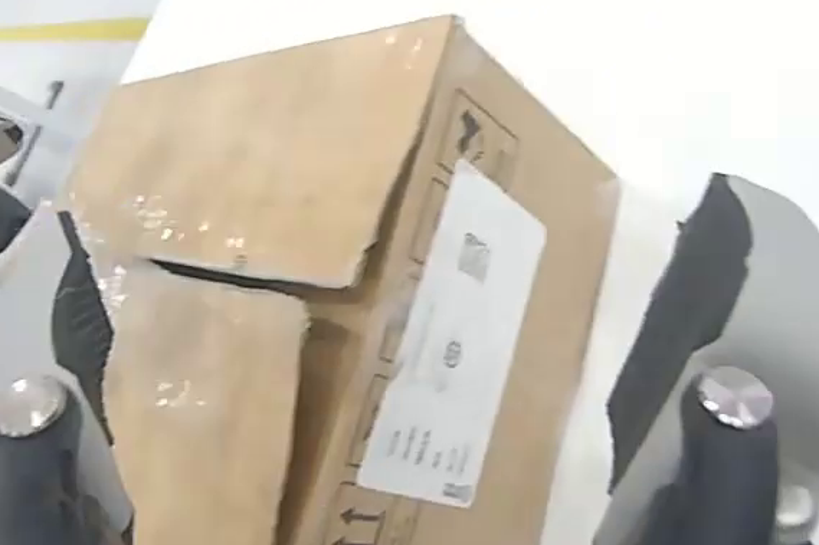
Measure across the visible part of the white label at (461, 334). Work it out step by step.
Actual span ≈ 12.9 cm
Edge pixels: (411, 497), (505, 192)
Span in the image = √((505 − 411)² + (497 − 192)²) = 319 px
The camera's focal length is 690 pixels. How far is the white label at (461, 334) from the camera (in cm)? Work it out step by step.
Depth = focal length × actual span ÷ span in the image = 690 × 12.9 ÷ 319 = 27.9 cm
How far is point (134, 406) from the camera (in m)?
0.300
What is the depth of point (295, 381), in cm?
23.6
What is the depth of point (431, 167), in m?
0.261
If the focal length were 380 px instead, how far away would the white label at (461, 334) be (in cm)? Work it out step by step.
Depth = focal length × actual span ÷ span in the image = 380 × 12.9 ÷ 319 = 15.4 cm
